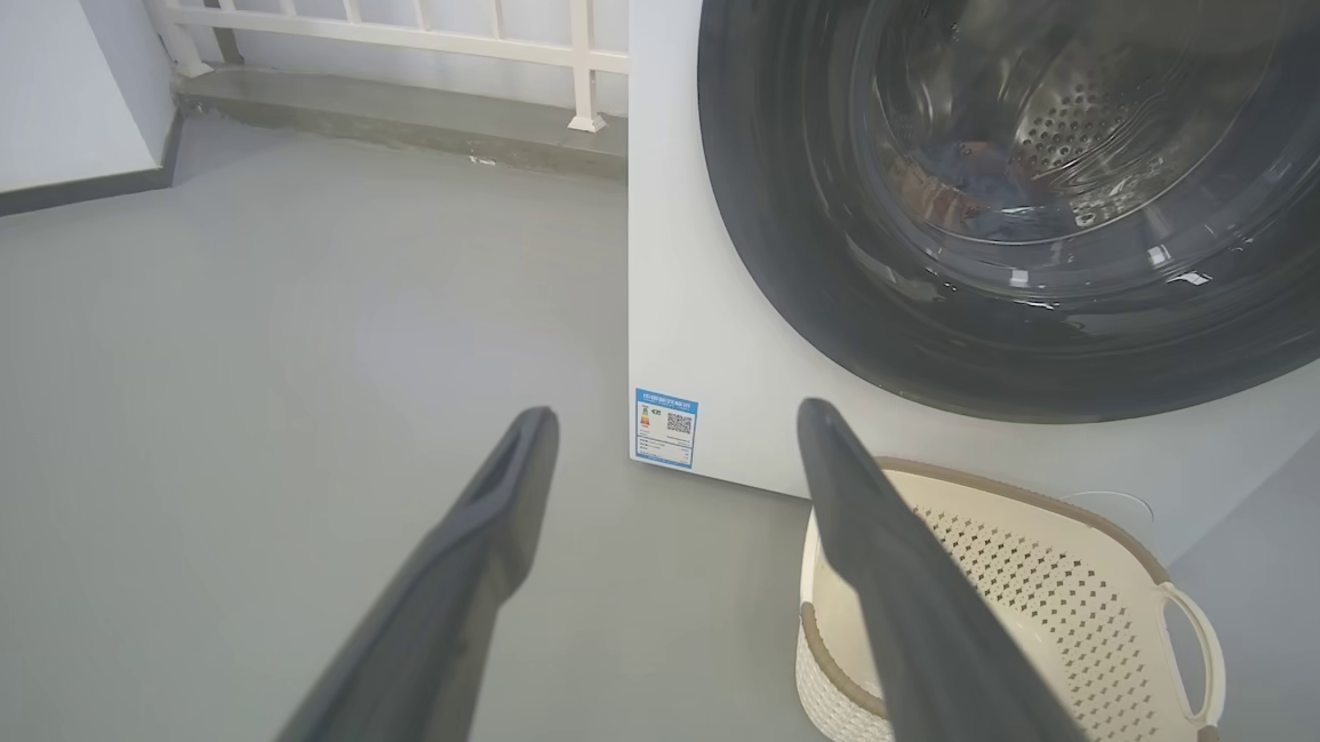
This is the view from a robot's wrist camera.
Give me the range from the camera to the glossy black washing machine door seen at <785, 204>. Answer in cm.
40

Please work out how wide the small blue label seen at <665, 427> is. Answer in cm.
7

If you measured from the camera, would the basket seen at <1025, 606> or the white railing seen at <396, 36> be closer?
basket

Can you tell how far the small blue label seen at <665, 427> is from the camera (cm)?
60

